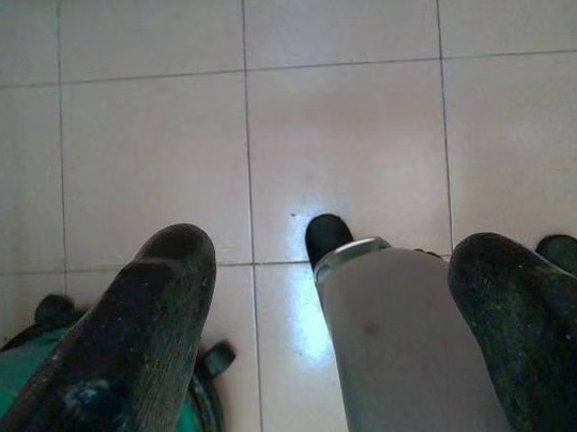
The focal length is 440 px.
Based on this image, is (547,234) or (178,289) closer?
(178,289)

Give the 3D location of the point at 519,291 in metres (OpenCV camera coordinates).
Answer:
(0.041, 0.013, 0.074)

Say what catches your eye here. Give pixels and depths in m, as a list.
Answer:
- floor [345,141]: 0.619 m

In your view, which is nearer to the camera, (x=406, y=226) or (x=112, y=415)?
(x=112, y=415)

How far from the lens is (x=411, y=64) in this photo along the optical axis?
1.997 ft

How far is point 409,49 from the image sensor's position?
608 millimetres

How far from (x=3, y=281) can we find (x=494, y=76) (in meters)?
0.786

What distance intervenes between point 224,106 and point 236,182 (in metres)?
0.112

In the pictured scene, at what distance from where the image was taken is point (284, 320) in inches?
24.83

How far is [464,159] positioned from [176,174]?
1.375 ft

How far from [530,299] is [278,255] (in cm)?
56.3

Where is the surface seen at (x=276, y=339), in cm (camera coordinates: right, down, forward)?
(-1.7, 18.2, 63.2)

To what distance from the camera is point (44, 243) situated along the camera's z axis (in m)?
0.657

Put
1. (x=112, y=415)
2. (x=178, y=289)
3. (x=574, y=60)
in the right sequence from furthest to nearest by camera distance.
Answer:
(x=574, y=60) > (x=178, y=289) > (x=112, y=415)

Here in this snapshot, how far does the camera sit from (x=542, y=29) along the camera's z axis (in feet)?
1.953

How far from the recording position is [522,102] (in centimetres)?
60.1

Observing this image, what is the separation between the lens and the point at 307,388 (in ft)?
2.064

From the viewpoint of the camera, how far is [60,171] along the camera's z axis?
652 millimetres
